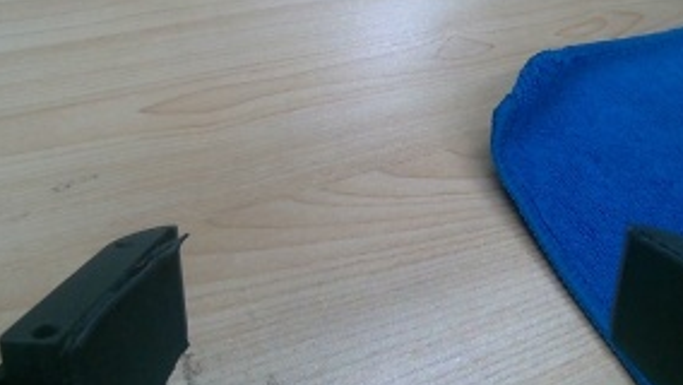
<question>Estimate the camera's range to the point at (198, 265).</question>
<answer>0.157 m</answer>
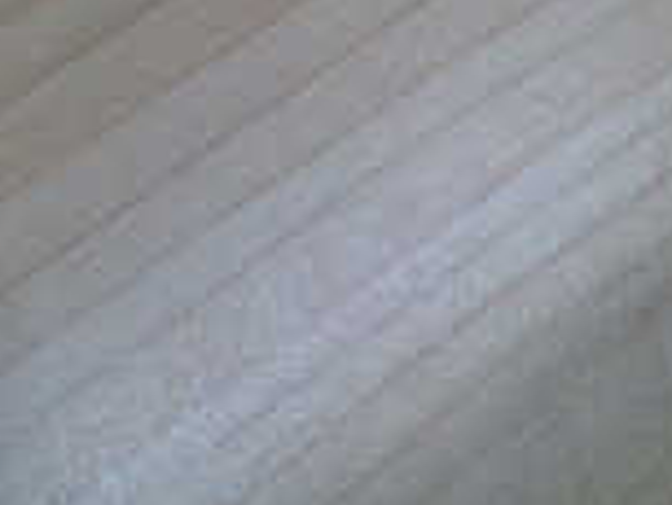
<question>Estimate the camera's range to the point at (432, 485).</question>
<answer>0.098 m</answer>
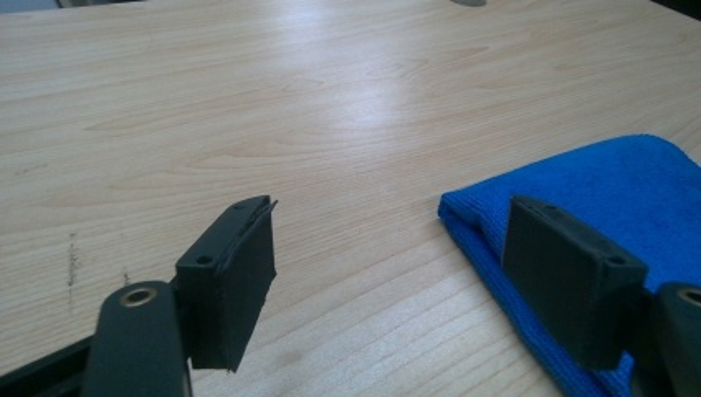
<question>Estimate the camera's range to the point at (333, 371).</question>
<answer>0.141 m</answer>
